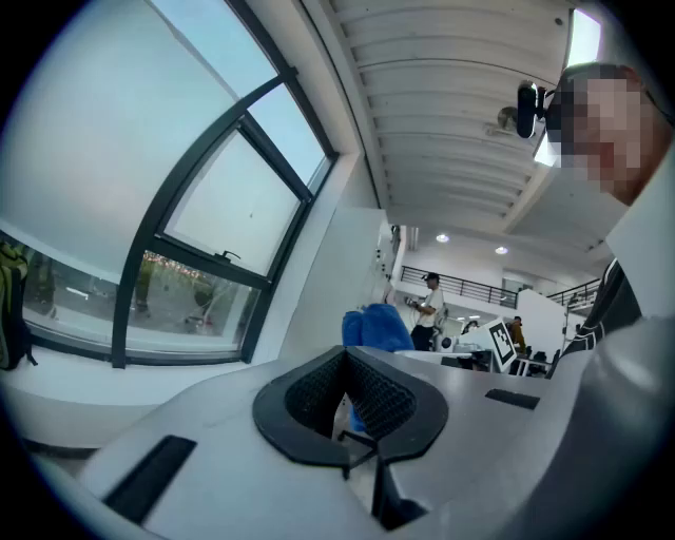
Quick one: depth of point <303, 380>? 2.6 in, roughly.
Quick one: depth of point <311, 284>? 46.2 in, roughly.
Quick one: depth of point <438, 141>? 51.0 in, roughly.
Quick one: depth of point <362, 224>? 47.3 in, roughly.
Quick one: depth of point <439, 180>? 69.1 in, roughly.
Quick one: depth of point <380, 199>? 92.8 in, roughly.
